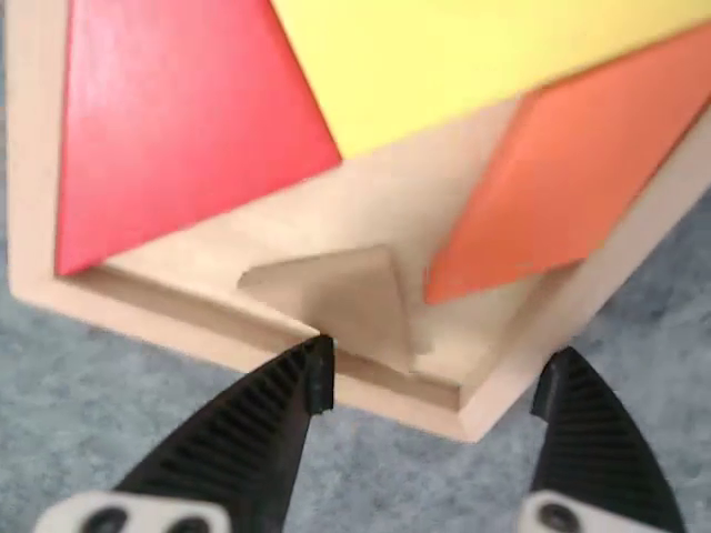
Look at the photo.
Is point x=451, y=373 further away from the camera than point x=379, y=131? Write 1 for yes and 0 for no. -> 1
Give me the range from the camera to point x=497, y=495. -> Around 156 millimeters
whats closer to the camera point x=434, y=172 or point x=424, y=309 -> Point x=434, y=172
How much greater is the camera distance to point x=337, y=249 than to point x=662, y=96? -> Around 27 millimeters
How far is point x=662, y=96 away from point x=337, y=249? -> Around 68 millimeters
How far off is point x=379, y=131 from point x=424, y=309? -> Around 48 millimeters
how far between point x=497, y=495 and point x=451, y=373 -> Around 52 millimeters
